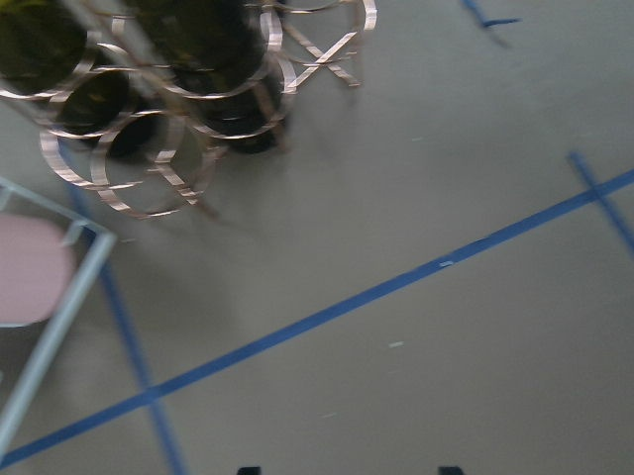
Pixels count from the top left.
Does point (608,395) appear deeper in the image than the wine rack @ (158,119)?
No

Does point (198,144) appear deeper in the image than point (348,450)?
Yes

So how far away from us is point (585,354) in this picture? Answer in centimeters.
34.7cm

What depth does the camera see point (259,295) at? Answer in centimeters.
37.8cm

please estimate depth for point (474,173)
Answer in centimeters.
38.6cm

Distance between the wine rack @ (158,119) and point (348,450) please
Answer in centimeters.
32.4cm

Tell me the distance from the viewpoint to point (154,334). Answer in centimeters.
37.8cm

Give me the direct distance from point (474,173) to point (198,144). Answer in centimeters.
24.0cm

